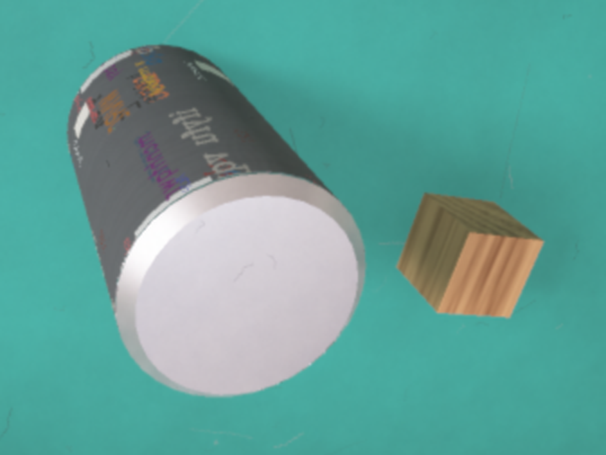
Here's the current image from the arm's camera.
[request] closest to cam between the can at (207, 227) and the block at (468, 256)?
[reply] The can
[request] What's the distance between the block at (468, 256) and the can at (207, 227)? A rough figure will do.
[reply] Roughly 17 cm
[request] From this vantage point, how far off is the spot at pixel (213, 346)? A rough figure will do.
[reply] Roughly 20 cm
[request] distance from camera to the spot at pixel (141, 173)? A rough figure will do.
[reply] Roughly 20 cm
